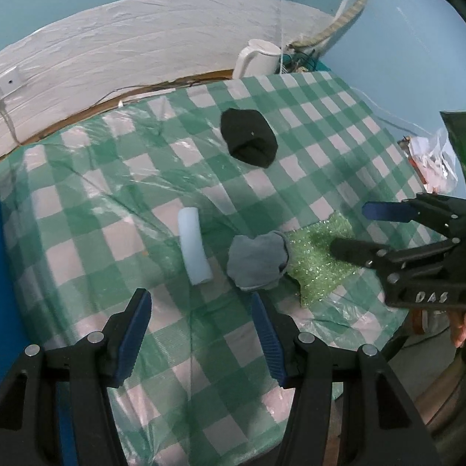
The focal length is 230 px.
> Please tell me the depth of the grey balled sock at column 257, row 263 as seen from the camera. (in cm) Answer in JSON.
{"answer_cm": 17.6}
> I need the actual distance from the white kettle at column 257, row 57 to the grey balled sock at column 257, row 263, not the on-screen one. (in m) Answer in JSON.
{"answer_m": 0.742}
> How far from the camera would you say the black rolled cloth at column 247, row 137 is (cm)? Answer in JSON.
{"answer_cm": 21.3}
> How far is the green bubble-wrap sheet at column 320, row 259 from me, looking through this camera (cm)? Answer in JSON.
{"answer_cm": 21.4}
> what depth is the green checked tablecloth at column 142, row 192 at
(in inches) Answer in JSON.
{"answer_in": 8.7}
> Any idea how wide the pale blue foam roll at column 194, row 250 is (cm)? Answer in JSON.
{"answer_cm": 2.0}
